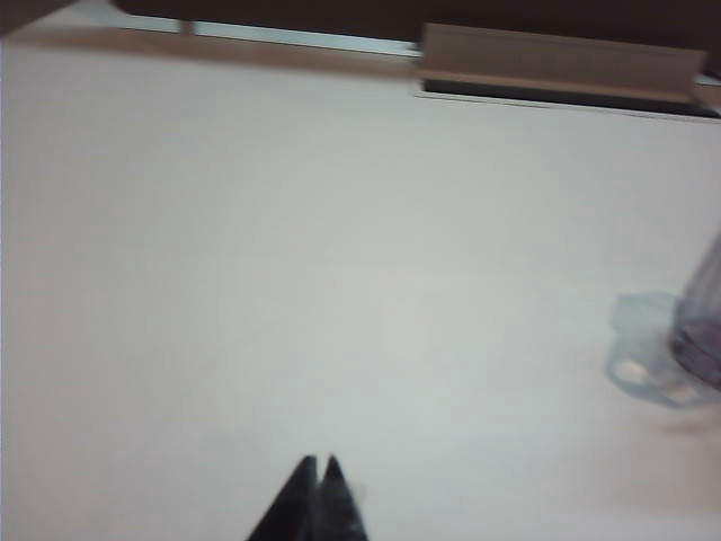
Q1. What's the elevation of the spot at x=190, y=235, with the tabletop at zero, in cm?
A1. approximately 0.0 cm

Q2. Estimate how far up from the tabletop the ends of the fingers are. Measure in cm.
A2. approximately 11.8 cm

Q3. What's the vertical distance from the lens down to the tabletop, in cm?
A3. approximately 20.7 cm

